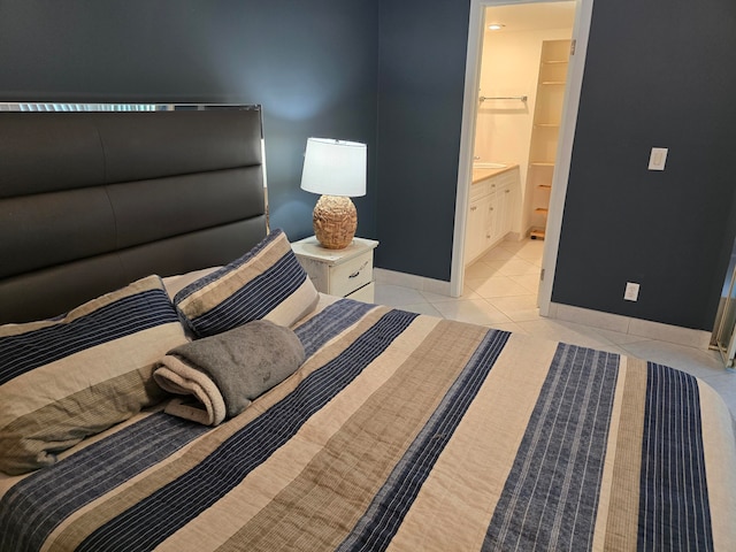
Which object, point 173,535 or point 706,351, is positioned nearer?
point 173,535

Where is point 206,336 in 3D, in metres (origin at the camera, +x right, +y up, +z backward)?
(-0.58, -0.22, -1.82)

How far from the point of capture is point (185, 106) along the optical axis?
2.20 m

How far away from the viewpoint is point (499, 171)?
479 cm

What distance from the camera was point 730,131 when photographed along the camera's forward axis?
288cm

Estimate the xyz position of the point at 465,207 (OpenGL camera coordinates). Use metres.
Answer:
(0.73, 0.51, -3.83)

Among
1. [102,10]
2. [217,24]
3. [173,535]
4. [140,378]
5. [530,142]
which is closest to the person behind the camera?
[173,535]

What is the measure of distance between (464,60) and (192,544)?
335 cm

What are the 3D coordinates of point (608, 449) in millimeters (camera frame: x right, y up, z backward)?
(655, -470, -1386)

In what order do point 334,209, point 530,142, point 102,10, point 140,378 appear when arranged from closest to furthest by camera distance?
1. point 140,378
2. point 102,10
3. point 334,209
4. point 530,142

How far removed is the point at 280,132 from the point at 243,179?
0.62 m

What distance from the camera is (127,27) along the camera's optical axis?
2.02 m

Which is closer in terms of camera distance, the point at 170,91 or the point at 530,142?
the point at 170,91

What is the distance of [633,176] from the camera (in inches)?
125

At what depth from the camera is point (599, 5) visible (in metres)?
3.03

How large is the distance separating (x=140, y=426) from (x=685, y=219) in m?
3.14

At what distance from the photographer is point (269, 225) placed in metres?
2.98

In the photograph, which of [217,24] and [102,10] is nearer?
[102,10]

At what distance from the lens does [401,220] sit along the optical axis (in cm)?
408

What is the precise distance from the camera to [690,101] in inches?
115

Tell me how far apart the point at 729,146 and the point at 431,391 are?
8.15 ft

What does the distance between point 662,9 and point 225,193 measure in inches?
104

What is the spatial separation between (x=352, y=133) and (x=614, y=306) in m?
2.17
